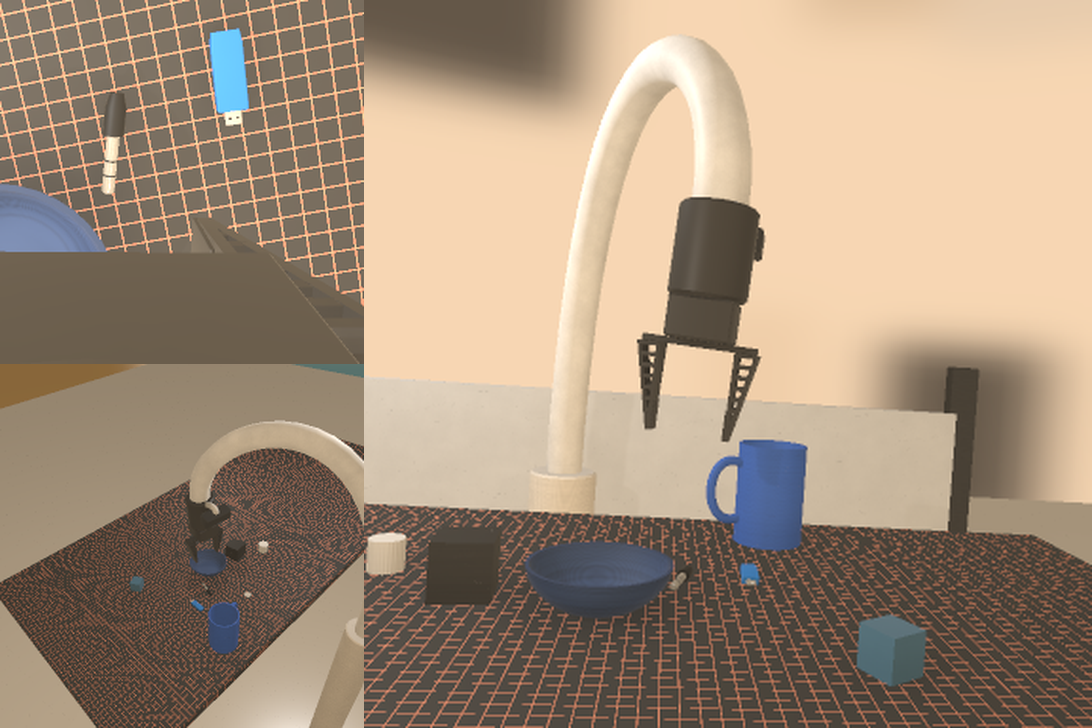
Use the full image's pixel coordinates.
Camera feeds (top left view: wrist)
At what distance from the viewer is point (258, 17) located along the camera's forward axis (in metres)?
0.283

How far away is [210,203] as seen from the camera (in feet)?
1.000

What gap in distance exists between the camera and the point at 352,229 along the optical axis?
31.4 cm

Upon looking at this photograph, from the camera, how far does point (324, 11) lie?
0.285 m

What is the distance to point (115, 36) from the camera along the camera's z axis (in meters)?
0.279

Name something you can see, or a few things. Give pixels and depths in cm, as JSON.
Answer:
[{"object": "plug", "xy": [112, 140], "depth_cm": 28.4}]

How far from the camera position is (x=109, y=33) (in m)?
0.279
